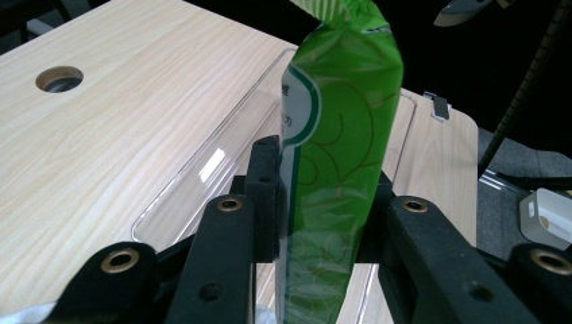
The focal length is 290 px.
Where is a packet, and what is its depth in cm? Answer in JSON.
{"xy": [341, 76], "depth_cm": 5.8}
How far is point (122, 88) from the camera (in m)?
0.361
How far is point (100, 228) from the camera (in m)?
0.260
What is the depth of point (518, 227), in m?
1.112
